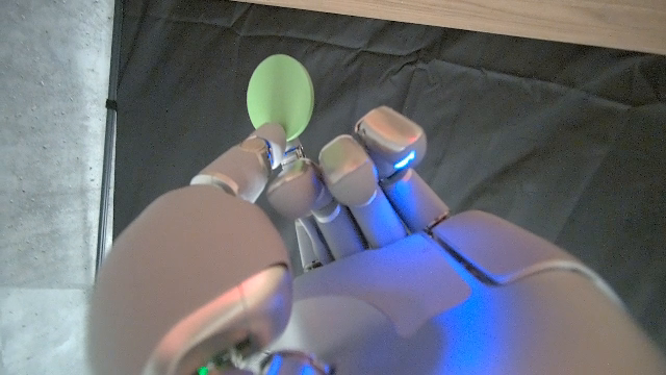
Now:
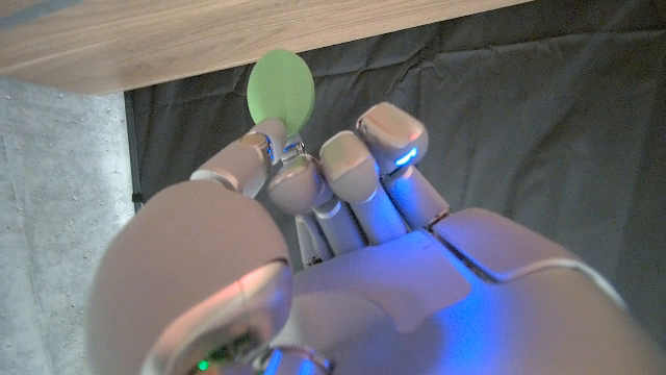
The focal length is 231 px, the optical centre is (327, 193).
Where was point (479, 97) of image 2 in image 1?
[459, 113]
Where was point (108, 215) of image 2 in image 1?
[78, 112]
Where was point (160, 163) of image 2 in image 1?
[142, 76]
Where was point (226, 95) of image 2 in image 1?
[223, 29]
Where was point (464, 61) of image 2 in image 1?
[456, 75]
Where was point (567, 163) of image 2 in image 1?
[514, 197]
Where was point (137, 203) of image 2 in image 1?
[111, 110]
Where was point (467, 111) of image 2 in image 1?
[445, 123]
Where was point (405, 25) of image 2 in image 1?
[411, 19]
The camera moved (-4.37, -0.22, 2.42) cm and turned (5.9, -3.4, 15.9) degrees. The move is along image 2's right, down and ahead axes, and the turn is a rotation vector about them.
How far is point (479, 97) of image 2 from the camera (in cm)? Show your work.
Match in image 1: (459, 113)
Lens distortion: small, but non-square pixels can throw off triangulation
Depth ≈ 45.6 cm
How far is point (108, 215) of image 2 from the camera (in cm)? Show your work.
Match in image 1: (78, 112)
Lens distortion: small, but non-square pixels can throw off triangulation
Depth ≈ 65.7 cm
